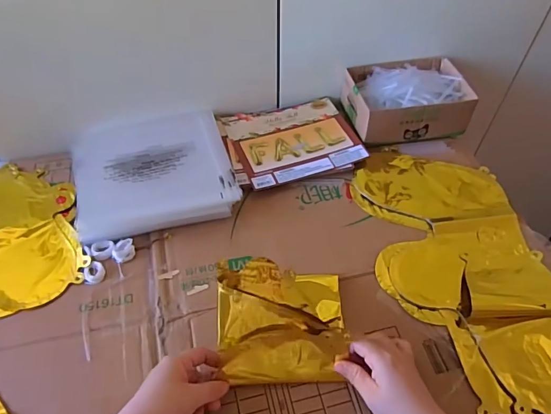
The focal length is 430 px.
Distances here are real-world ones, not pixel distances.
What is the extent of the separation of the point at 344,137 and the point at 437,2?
0.274 meters

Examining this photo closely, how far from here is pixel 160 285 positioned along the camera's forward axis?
0.539 meters

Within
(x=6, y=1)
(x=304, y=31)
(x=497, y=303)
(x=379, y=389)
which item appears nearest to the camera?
(x=379, y=389)

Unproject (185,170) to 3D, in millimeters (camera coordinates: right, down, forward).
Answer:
(-132, -53, 636)

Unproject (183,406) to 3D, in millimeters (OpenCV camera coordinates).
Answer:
(-89, 192, 400)

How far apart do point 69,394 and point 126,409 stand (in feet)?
0.383

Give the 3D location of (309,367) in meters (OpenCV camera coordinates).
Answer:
(0.038, 0.180, 0.468)

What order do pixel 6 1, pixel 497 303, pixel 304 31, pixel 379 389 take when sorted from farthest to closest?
pixel 304 31
pixel 6 1
pixel 497 303
pixel 379 389

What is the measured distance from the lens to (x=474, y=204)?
61.7 centimetres

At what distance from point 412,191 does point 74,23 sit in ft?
1.795

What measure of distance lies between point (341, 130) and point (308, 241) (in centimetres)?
22.0

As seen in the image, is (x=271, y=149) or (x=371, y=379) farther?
(x=271, y=149)

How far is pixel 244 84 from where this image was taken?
724mm

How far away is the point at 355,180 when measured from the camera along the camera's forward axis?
25.92 inches

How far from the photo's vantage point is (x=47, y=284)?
1.741 feet

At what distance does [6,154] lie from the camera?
67.9cm

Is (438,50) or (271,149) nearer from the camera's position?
(271,149)

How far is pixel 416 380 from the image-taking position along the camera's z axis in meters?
0.421

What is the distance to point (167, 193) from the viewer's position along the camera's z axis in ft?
1.997

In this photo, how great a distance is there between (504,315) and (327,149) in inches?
13.53

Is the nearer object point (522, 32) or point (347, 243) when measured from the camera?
point (347, 243)

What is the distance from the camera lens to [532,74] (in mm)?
1218

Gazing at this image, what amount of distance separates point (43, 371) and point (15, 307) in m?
0.101
